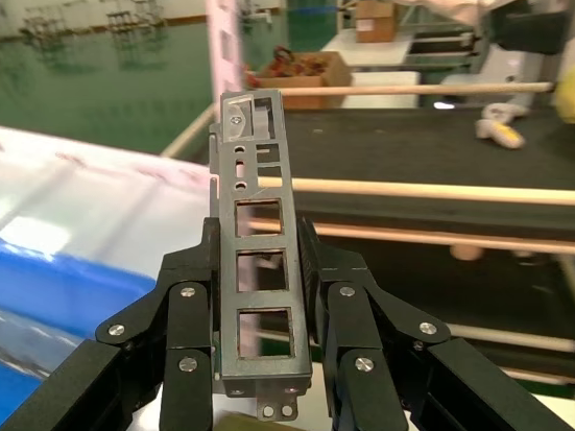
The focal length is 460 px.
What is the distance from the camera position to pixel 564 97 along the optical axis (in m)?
1.299

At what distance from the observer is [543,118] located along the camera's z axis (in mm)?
1493

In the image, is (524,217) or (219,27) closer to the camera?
(219,27)

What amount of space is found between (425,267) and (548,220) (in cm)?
45.2

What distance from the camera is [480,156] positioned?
127.3 cm

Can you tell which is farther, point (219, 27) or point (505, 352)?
point (505, 352)

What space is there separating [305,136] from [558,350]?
0.846 metres

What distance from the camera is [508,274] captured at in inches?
55.10

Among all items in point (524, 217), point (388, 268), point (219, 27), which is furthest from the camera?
point (388, 268)

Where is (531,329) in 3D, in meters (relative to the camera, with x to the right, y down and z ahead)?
(0.613, 0.290, 1.218)

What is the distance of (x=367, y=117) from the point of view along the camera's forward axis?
1.520 metres

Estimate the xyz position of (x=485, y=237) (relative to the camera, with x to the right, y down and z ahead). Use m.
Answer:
(0.418, 0.048, 1.023)

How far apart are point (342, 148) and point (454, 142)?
0.319 m

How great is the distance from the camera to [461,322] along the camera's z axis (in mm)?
1226

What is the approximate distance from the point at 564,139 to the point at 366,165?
0.572m

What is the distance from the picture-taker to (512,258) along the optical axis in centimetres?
147.1

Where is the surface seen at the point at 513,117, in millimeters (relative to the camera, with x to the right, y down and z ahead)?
(687, -299, 1493)

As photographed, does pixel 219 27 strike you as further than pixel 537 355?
No

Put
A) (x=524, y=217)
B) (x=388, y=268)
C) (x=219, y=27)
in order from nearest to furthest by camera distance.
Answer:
1. (x=219, y=27)
2. (x=524, y=217)
3. (x=388, y=268)

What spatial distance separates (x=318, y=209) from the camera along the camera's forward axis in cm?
103.0

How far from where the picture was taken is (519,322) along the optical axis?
1237 millimetres

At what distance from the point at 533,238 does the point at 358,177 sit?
1.292 ft

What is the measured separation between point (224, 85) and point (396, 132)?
1.010 meters
